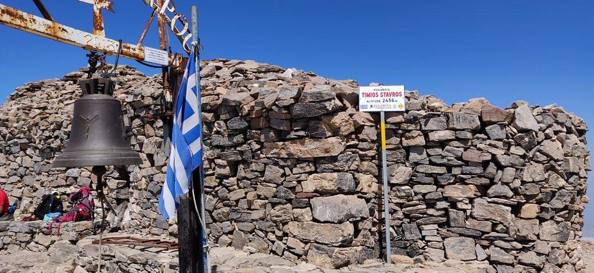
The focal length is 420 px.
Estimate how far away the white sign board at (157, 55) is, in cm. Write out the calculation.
Endpoints: (144, 53), (168, 59)
True span ≈ 24.4 cm
Span in the image = √((168 − 144)² + (59 − 53)²) = 25 px
Distance from the camera = focal length × true span ÷ span in the image = 420 × 24.4 ÷ 25 = 409.9 cm
